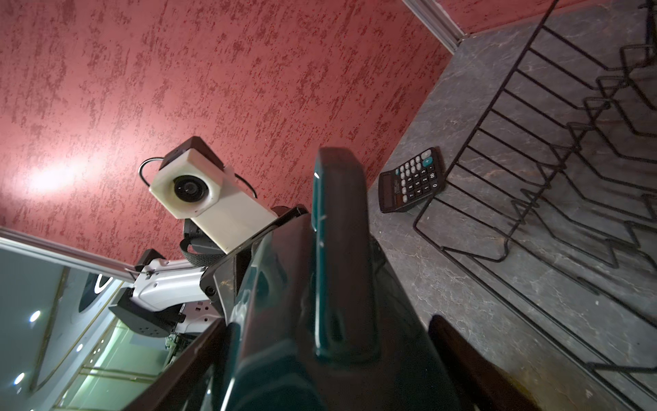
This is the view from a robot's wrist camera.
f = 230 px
Tell me the distance between the surface at x=89, y=208 and the surface at x=467, y=95.
(A) 1763 millimetres (B) 994 millimetres (C) 561 millimetres (D) 3126 millimetres
-> (B)
How do the black calculator at x=412, y=180 and the surface at x=537, y=288 compare, which is closer to the camera?
(A) the surface at x=537, y=288 (B) the black calculator at x=412, y=180
-> (A)
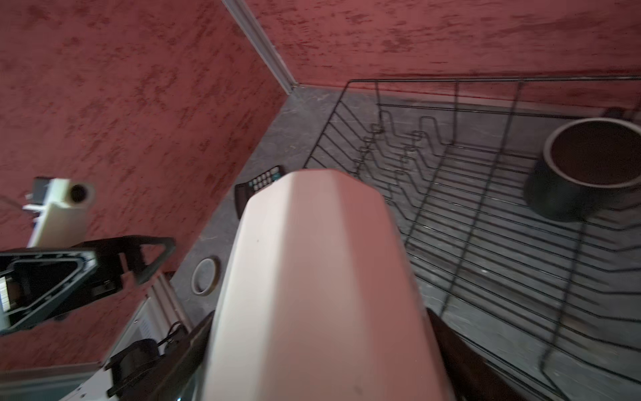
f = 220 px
Tell me the distance between the surface at x=205, y=243 and the surface at x=522, y=348.
(A) 1454 millimetres (B) 703 millimetres
-> (B)
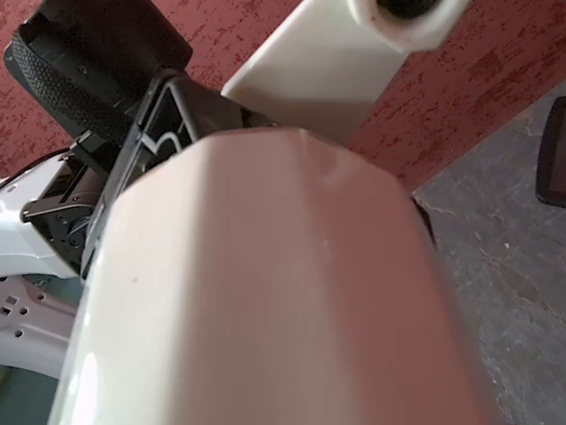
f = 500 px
Tell me the distance between the surface at x=405, y=141 and the surface at x=426, y=12.
(A) 320 millimetres (B) 1485 millimetres (C) 891 millimetres (D) 534 millimetres
-> (D)
